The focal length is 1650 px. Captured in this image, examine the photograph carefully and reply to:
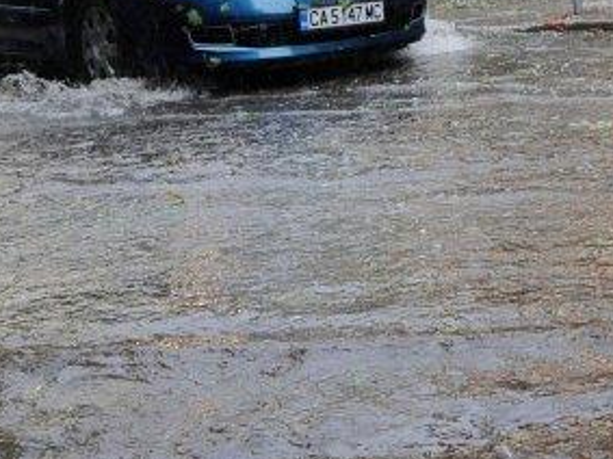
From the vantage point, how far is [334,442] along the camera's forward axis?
13.5 feet

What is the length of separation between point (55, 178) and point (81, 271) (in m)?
2.30

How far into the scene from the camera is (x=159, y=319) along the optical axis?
17.9 feet

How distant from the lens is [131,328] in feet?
17.6

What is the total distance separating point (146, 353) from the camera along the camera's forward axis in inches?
199

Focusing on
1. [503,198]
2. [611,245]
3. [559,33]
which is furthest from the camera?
[559,33]

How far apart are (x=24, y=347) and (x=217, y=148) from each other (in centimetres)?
389

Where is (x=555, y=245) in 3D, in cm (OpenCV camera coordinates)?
(91, 6, 598)

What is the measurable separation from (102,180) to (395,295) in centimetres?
316

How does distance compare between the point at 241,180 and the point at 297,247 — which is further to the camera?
the point at 241,180

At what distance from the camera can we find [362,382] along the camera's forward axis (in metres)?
4.56

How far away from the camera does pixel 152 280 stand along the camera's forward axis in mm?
6010

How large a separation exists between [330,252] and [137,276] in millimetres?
712

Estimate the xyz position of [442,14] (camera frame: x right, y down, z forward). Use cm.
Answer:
(139, -220, 1675)

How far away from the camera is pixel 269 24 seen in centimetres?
1124

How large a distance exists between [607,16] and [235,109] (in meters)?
5.06

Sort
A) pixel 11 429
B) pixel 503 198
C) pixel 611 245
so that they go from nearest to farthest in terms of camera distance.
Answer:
pixel 11 429 → pixel 611 245 → pixel 503 198

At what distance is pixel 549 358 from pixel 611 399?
1.35 feet

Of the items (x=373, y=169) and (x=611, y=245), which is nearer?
(x=611, y=245)

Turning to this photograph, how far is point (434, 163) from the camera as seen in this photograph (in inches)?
314

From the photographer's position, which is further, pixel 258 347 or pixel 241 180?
pixel 241 180

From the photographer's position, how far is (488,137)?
863 cm

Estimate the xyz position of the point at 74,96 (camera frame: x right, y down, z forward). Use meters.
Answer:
(-1.62, -0.94, 11.79)
